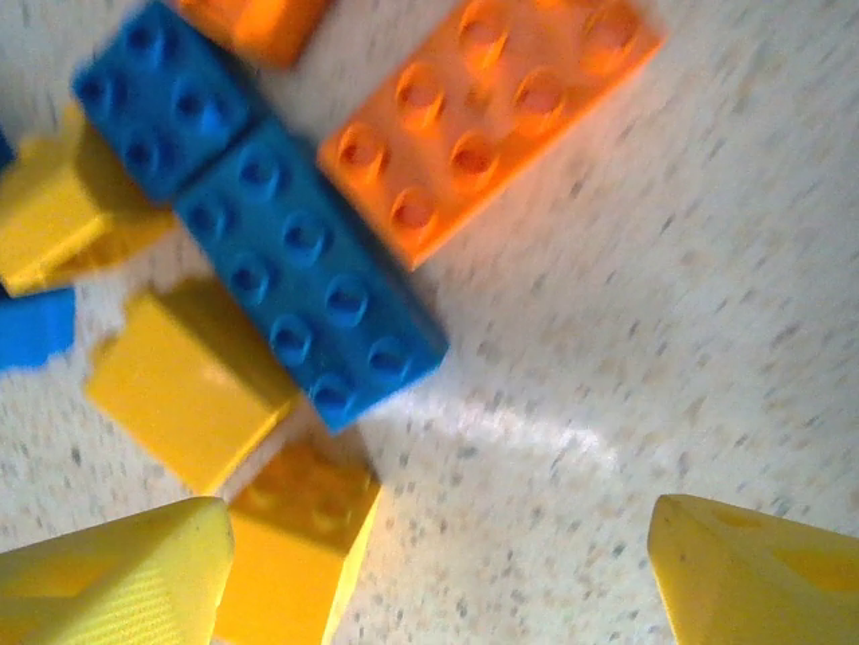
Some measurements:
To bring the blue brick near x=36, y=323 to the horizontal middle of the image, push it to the right.
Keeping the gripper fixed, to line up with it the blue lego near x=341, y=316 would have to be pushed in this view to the right.
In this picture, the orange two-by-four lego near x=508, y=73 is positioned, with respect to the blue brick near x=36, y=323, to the right.
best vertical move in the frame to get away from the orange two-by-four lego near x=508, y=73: down
